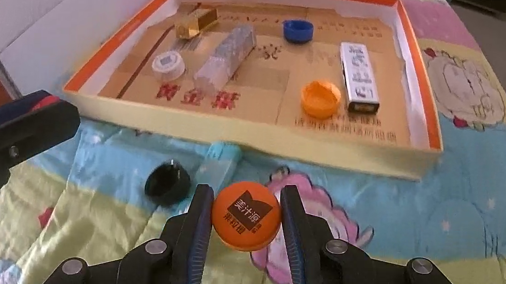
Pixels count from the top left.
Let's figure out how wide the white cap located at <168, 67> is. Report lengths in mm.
Approx. 29 millimetres
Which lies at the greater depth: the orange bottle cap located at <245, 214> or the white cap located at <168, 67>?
The white cap
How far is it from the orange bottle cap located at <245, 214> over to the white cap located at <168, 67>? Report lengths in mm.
Approx. 173 millimetres
